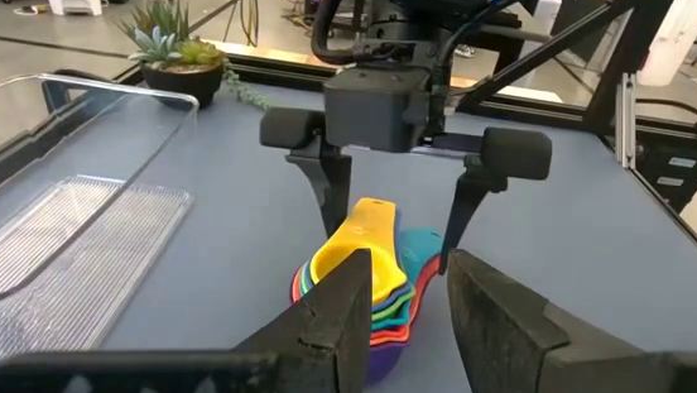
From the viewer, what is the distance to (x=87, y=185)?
1.342ft

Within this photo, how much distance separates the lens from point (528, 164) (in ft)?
0.77

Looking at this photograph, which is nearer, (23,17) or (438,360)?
(438,360)

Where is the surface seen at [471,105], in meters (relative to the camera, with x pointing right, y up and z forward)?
(0.201, 0.148, 0.655)

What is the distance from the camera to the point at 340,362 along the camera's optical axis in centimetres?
6.2

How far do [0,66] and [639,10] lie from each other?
3207 millimetres

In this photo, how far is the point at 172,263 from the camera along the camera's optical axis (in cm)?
34.4

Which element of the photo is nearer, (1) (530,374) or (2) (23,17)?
(1) (530,374)

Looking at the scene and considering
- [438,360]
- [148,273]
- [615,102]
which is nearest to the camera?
[438,360]

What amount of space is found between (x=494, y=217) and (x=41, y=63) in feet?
10.25

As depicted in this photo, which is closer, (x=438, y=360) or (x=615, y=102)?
(x=438, y=360)

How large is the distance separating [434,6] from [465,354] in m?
0.16

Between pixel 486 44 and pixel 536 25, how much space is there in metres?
0.16

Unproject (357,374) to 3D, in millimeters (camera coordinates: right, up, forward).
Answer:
(2, -35, 80)

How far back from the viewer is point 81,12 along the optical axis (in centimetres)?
344.3

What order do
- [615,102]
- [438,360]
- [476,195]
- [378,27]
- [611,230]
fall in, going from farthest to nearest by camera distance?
[615,102] → [611,230] → [438,360] → [476,195] → [378,27]

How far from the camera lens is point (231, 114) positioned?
56.3cm

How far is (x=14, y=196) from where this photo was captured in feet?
1.26

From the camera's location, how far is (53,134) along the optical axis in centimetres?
45.6

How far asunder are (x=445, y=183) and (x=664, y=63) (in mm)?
3928

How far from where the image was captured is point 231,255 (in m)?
0.36

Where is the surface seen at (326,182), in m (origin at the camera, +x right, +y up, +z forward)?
(-0.015, 0.010, 0.290)

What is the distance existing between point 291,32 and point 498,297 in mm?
3665
